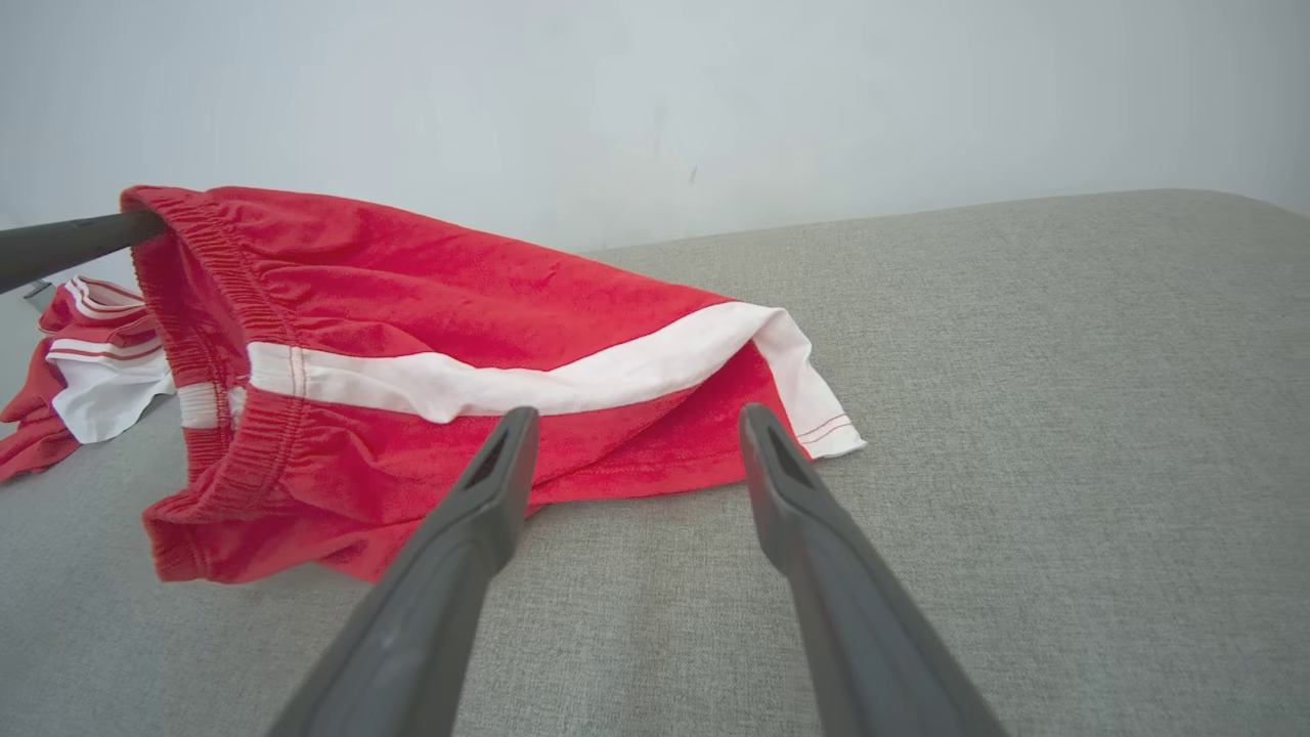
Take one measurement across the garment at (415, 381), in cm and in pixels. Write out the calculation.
True span ≈ 27.6 cm
Edge pixels: (178, 385), (817, 375)
Apparent span = √((817 − 178)² + (385 − 375)²) = 639 px
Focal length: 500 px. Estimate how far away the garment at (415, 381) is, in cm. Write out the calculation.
Depth = focal length × true span / apparent span = 500 × 27.6 / 639 = 21.6 cm
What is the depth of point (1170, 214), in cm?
31.7
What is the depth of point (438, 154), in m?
0.558
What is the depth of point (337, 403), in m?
0.191
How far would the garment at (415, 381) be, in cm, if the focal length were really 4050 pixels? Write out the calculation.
Depth = focal length × true span / apparent span = 4050 × 27.6 / 639 = 174.9 cm
